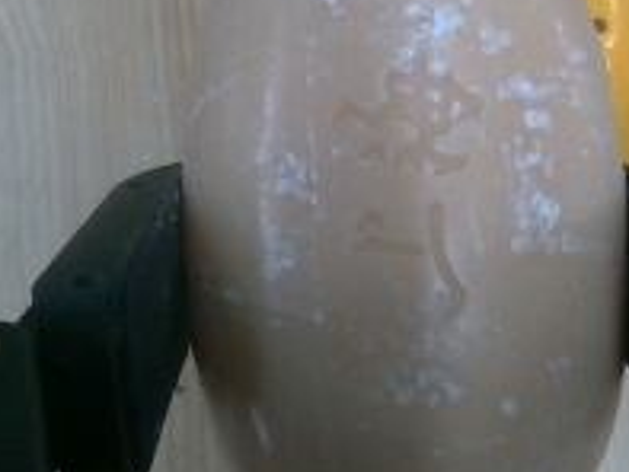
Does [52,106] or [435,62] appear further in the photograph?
[52,106]

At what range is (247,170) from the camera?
0.078 metres

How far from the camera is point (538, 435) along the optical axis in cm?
7.9

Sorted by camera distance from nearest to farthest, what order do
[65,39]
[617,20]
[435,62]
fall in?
[435,62], [617,20], [65,39]

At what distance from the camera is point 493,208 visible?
0.244 ft

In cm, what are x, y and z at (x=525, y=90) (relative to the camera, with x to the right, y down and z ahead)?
(2.3, -1.6, 7.5)

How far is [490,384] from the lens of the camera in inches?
3.01

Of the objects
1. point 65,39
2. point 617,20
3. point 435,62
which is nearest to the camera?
point 435,62

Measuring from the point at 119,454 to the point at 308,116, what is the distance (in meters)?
0.040

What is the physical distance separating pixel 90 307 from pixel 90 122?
0.139m

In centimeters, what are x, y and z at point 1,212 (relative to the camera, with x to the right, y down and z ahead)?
(-8.6, -0.7, 19.5)

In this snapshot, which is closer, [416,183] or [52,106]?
[416,183]

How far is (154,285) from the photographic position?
79 mm

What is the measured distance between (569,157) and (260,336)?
0.132 ft

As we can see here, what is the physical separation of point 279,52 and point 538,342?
4.3 centimetres

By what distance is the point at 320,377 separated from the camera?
7.8 cm

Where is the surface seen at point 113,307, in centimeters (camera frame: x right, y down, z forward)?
(-1.9, 0.7, 6.8)

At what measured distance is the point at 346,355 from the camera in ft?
0.251

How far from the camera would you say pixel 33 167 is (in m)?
0.195

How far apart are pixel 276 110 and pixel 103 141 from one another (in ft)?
0.425

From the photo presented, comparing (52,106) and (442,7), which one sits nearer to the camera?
(442,7)

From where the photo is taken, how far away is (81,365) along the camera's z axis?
6.9cm
